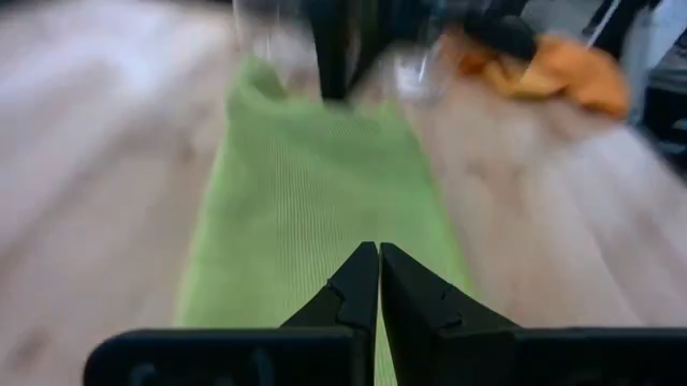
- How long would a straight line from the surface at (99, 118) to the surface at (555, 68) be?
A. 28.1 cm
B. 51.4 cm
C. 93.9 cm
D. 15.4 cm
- B
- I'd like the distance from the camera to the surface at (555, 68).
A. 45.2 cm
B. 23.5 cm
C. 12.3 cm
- A
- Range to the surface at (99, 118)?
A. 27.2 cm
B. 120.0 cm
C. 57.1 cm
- A
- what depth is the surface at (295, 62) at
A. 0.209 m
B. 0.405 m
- B
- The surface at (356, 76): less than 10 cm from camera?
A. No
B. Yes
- A
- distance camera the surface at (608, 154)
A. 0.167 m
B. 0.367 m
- B
